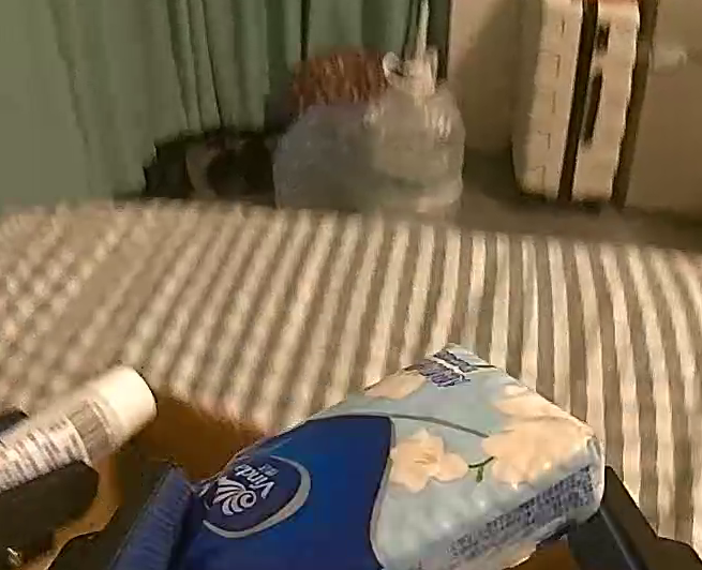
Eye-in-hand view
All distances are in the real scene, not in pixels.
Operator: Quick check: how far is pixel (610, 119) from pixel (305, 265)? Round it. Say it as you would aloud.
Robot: one hundred forty-seven centimetres
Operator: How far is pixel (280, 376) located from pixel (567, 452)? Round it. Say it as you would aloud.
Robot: twenty-nine centimetres
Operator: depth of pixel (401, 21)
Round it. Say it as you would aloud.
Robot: two hundred seven centimetres
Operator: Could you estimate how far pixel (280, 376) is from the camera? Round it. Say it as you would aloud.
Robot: thirty-eight centimetres
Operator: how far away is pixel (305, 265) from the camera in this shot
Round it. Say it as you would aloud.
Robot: forty-five centimetres
